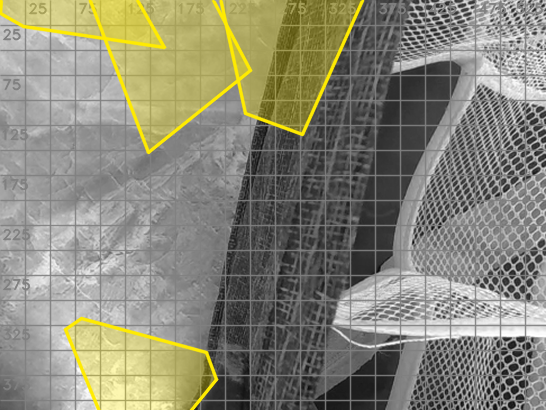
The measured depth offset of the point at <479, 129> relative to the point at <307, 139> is 0.084 meters.
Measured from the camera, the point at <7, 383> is 0.124 meters away.
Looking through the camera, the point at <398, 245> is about 0.159 meters away.
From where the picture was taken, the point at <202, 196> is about 0.142 meters away.
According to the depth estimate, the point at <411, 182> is 0.158 meters from the camera.
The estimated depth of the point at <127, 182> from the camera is 0.133 meters.
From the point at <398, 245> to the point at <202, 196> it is 0.071 meters.
